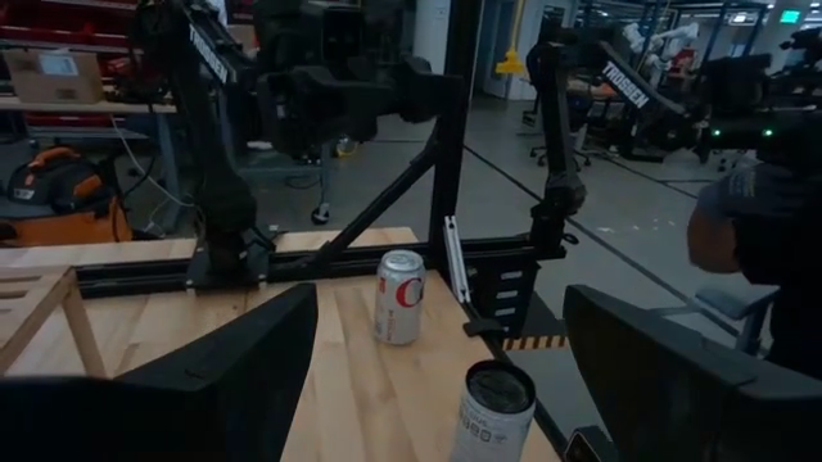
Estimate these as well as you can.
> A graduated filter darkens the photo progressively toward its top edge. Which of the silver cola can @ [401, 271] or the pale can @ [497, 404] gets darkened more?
the silver cola can
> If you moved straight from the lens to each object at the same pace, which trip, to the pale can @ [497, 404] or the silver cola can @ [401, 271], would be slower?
the silver cola can
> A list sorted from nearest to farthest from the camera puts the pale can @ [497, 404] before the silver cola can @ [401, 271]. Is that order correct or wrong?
correct
